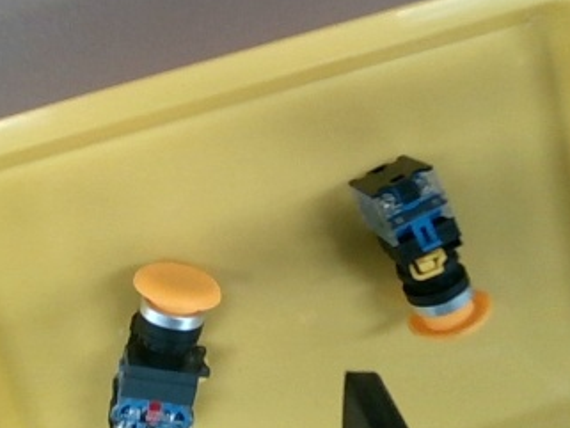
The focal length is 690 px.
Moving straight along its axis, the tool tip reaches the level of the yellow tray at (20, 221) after 149 mm.
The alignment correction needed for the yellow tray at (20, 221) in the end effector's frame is 67 mm to the left and 6 mm up.
